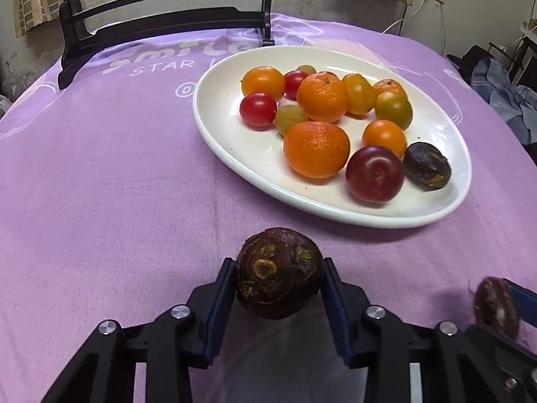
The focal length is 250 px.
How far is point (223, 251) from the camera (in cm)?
14.2
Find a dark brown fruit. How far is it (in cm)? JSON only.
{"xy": [279, 272], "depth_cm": 10.3}
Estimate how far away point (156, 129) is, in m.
0.197
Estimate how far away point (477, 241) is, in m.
0.163
